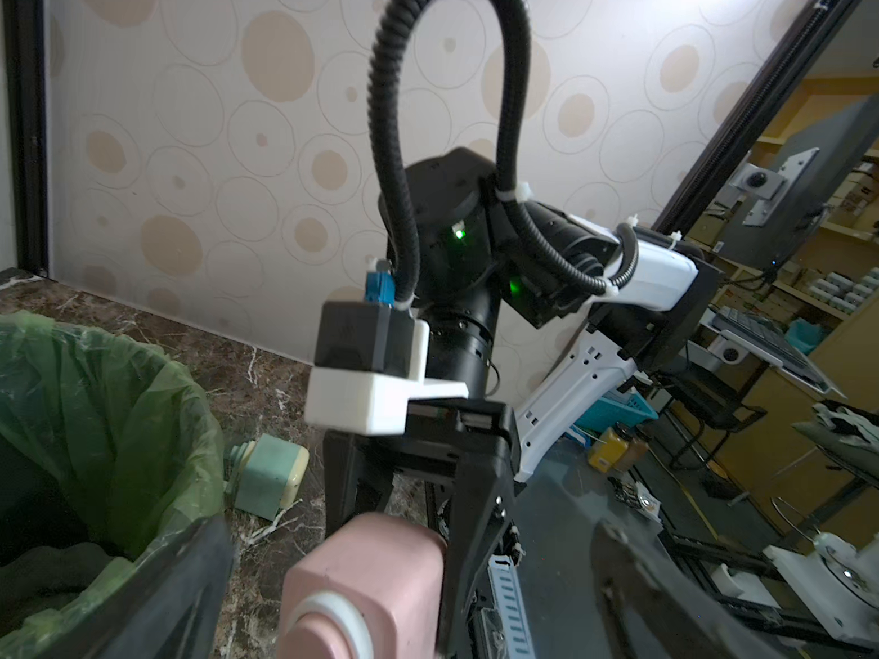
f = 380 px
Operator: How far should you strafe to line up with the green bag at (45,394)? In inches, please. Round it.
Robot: Approximately 10 inches to the left.
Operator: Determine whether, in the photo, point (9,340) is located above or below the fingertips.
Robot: Point (9,340) appears above the fingertips in the photo.
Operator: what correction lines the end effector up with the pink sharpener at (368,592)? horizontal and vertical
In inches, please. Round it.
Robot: I'd say 1 inch to the left and 2 inches down.
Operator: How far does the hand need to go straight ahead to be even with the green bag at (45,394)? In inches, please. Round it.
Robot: Looks like 6 inches.
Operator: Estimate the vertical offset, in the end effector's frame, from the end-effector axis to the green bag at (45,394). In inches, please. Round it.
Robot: The up/down offset of the green bag at (45,394) from the tool axis, in the end effector's frame, is 3 inches down.
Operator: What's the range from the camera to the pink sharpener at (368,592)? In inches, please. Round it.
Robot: Close to 6 inches.
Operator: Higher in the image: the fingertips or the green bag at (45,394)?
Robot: The green bag at (45,394) is higher in the image.
